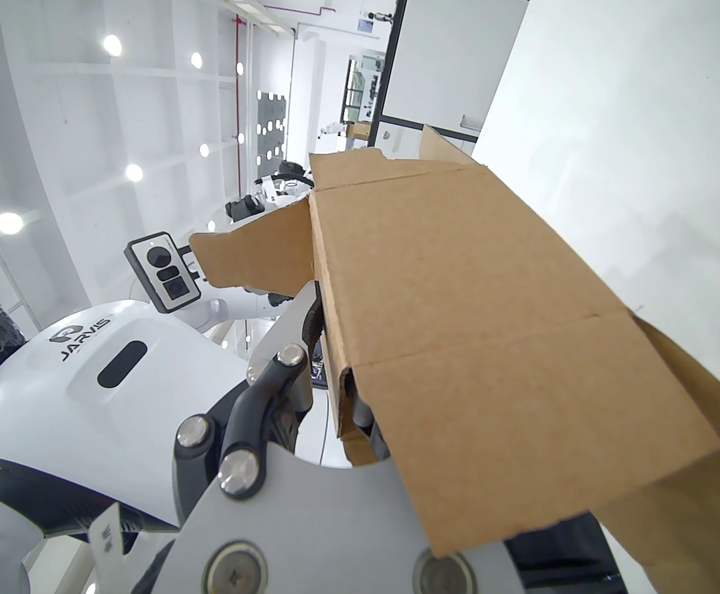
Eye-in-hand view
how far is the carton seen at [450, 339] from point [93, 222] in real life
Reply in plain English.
About 193.6in.
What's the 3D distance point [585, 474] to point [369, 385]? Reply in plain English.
I get 1.9in.
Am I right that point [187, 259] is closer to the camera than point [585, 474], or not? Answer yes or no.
No.
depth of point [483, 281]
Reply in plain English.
The depth is 3.2in.
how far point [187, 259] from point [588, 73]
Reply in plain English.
My estimate is 19.5in.
